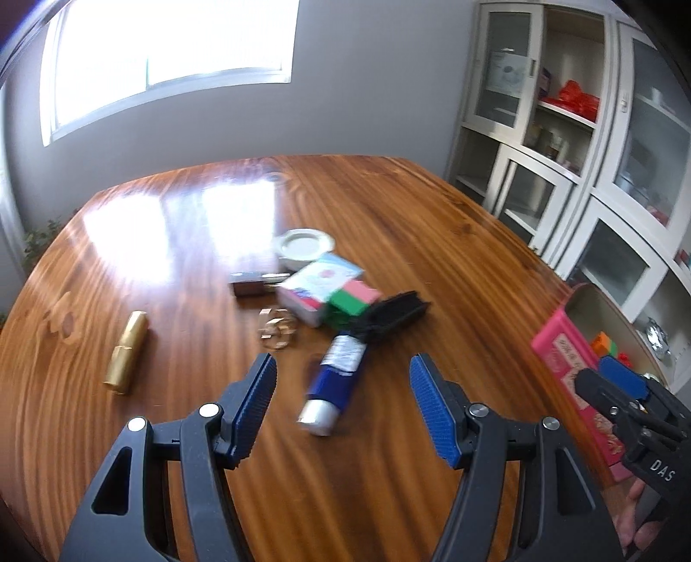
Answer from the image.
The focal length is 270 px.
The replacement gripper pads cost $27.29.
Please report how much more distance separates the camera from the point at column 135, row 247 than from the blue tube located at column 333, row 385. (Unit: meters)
by 0.130 m
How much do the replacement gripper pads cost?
$27.29
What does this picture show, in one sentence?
A glossy wooden table with a group of small objects on it, seen from behind dark gripper fingers with blue pads.
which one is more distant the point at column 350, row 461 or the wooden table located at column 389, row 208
The wooden table located at column 389, row 208 is farther.
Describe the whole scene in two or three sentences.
A shiny wooden table holds a few small items, including a gold cylinder, a blue tube with a white cap, a small box and a white ring-shaped object. A pink container sits at the right, near another gripper and part of a hand. Behind the table are a grey wall with a bright window and a white cabinet with glass doors.
